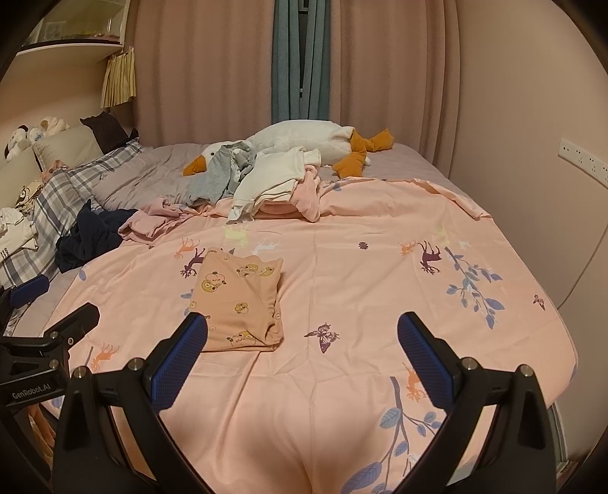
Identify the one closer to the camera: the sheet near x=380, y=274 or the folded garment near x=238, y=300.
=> The folded garment.
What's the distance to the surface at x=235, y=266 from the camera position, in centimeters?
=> 47.9 cm.
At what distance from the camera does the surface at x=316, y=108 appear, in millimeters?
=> 1206 mm.
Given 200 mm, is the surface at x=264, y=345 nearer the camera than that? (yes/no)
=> No.
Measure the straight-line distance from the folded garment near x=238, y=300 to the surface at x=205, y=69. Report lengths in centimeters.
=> 147.0 cm.
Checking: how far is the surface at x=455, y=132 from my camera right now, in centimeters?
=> 121.4 cm.
